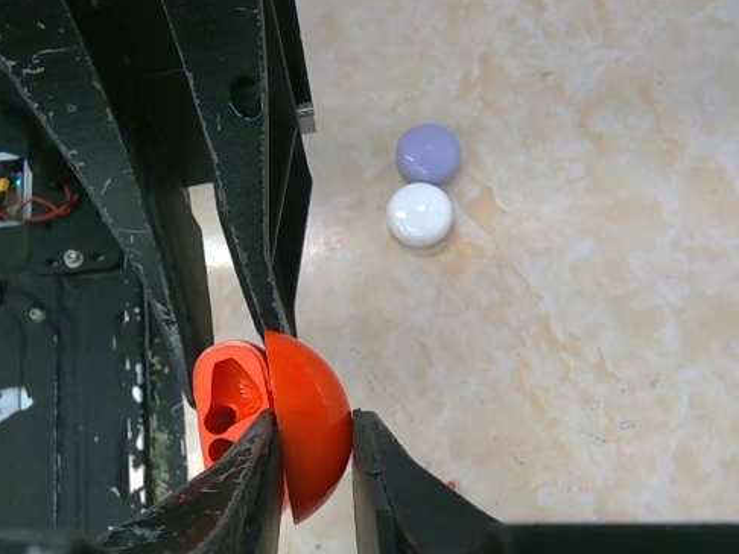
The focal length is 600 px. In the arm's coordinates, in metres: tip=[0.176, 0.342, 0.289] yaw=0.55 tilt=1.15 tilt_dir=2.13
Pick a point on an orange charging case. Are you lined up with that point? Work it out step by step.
Orange charging case: at (241, 379)
Going straight down, the gripper lands at: (322, 420)
Offset right in the picture ~ -0.022 m
Offset up in the picture ~ 0.011 m
Picture right, in the arm's axes = (cos(yaw), sin(yaw)) = (cos(0.55), sin(0.55)) = (0.853, 0.523)
Picture up, in the arm's axes = (-sin(yaw), cos(yaw)) = (-0.523, 0.853)
Move = offset right * picture right + offset up * picture up = -0.022 * (0.853, 0.523) + 0.011 * (-0.523, 0.853) = (-0.025, -0.002) m
Goal = tip + move = (0.176, 0.342) + (-0.025, -0.002) = (0.151, 0.340) m
Distance to move = sqrt((-0.025)**2 + (-0.002)**2) = 0.025 m
Lined up (within 0.02 m)? 0.025 >= 0.02, so no
